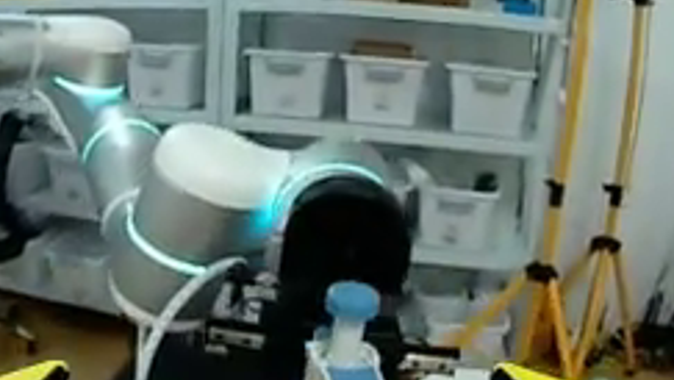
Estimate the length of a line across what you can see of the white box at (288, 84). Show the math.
Physical span ≈ 25.4 cm
Opposite edges: (251, 84), (325, 84)
Apparent span = 325 − 251 = 74 px
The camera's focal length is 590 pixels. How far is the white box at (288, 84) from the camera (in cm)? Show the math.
Depth = focal length × physical span / apparent span = 590 × 25.4 / 74 = 202.5 cm
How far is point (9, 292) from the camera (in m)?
2.51
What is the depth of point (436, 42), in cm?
224.8
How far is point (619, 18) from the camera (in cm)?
210.0
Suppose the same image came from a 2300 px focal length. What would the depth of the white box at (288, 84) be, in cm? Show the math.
Depth = focal length × physical span / apparent span = 2300 × 25.4 / 74 = 789.5 cm
